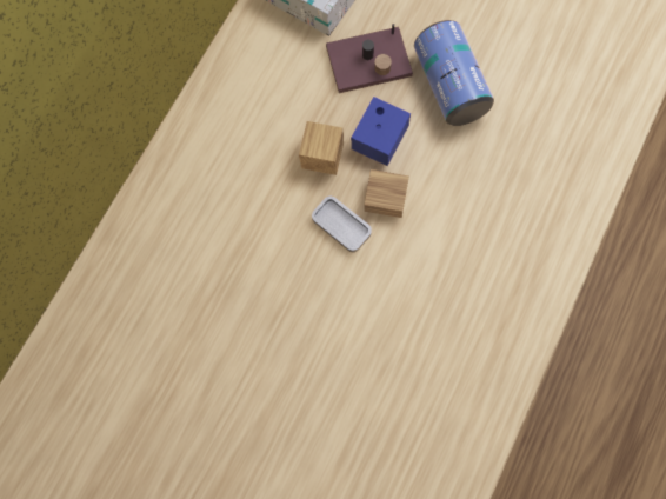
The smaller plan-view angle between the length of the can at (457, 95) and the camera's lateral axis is 70 deg.
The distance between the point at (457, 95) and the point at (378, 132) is 0.108 m.
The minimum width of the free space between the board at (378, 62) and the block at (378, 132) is 0.033 m.
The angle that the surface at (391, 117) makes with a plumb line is 89 deg.
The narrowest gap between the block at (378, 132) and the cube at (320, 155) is 0.011 m.
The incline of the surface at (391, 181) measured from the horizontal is 0 deg.
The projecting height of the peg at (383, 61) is 0.017 m.
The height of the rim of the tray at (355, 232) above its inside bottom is 0.008 m.
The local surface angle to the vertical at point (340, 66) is 89 deg.
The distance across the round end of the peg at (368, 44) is 0.015 m.
